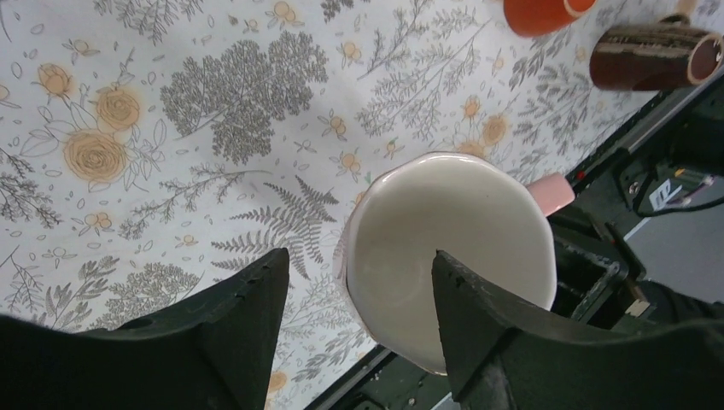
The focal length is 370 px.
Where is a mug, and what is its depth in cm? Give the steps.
Location: (662, 55)
Edges: (651, 24), (661, 89)
Size in pixels = √((661 − 651)² + (89 − 24)²) = 66 px
True size ≈ 6.2 cm
Distance = focal length × true size ÷ size in pixels = 370 × 6.2 ÷ 66 = 34.8 cm
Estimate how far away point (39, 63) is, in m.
0.24
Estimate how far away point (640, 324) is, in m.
0.18
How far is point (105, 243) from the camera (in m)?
0.30
